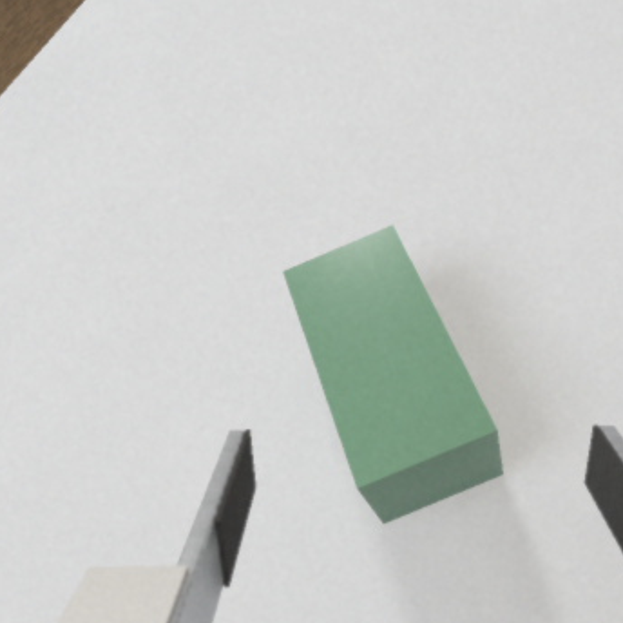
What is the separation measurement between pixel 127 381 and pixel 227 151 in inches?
5.11

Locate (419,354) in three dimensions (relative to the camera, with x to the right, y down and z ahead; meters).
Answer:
(0.032, 0.013, 0.182)

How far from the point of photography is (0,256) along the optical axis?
32.8cm

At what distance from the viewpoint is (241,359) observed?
246mm

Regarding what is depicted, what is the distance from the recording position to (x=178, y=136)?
342 millimetres

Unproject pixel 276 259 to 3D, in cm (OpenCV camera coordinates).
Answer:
(-1.4, -2.2, 27.1)

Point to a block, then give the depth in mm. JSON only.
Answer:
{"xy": [392, 377], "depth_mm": 181}

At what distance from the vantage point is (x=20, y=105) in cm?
40.7

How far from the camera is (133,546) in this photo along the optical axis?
0.705 ft

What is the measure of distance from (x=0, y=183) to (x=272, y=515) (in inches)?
10.29

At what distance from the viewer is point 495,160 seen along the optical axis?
0.27m

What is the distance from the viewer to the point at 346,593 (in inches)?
7.22

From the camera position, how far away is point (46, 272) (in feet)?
1.02
